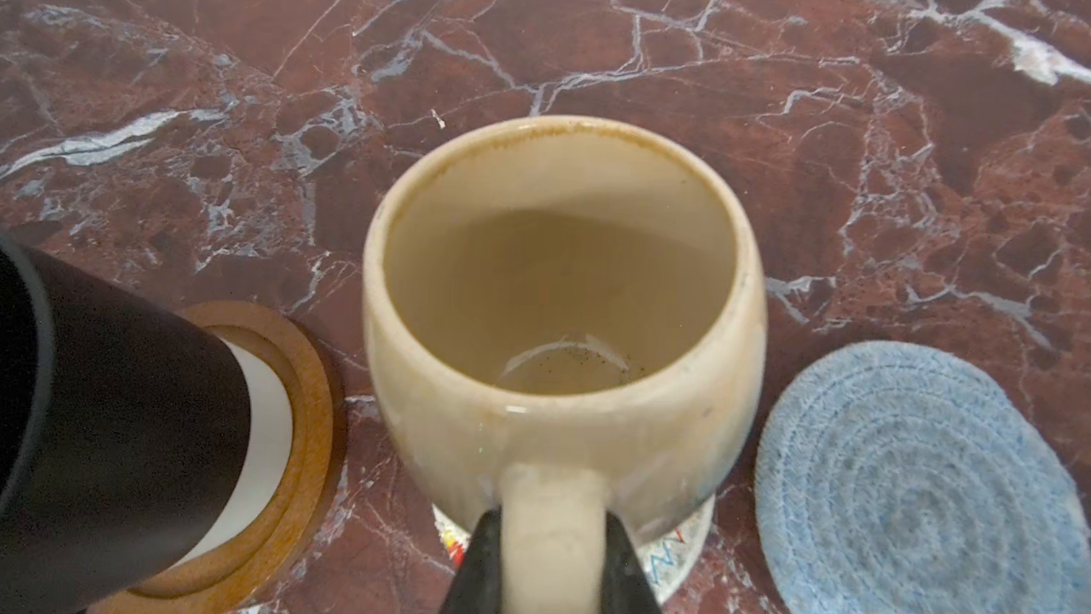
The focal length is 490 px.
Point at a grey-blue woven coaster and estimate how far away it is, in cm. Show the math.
Pixel: (924, 534)
Edges: (757, 513), (1081, 513)
Apparent size = 1081 - 757 = 324 px
Real size ≈ 10.6 cm
Depth = focal length · real size / apparent size = 490 · 10.6 / 324 = 16.0 cm
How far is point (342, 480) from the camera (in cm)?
18.9
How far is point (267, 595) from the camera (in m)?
0.18
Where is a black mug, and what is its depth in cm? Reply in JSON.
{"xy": [58, 407], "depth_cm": 9.4}
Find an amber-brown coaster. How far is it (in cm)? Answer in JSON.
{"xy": [202, 588], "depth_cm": 17.2}
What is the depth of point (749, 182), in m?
0.22
